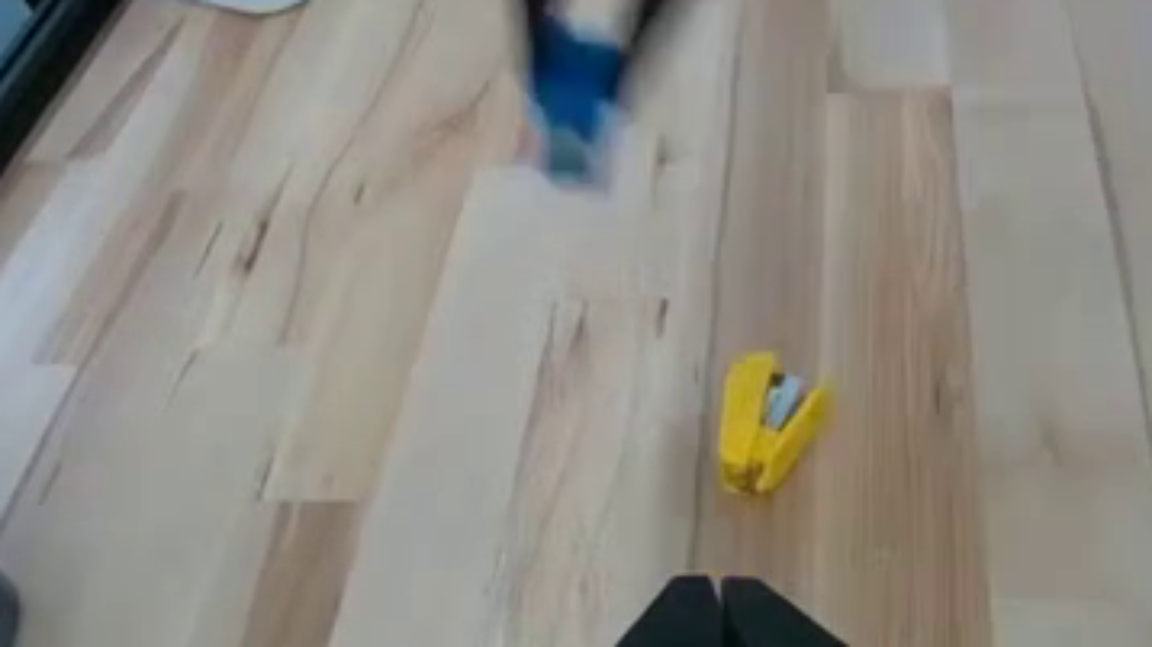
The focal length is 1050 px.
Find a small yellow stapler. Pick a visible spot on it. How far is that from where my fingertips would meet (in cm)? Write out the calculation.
Where the fingertips would meet: pixel (721, 620), depth ≈ 11.0 cm
Small yellow stapler: pixel (780, 410), depth ≈ 29.0 cm
Ahead = object depth − fingertip depth = 29.0 − 11.0 = 18.0 cm
Right of the fingertips ≈ 3.3 cm
Down from the fingertips ≈ -2.7 cm
Total distance = √(ahead² + right² + down²) = √(18.0² + 3.3² + (-2.7)²) = 18.5 cm
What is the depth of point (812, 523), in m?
0.284
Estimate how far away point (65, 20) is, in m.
0.509
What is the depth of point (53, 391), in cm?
37.1
